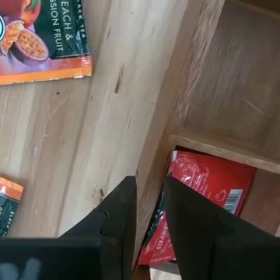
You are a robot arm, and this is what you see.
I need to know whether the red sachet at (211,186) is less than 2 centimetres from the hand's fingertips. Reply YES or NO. NO.
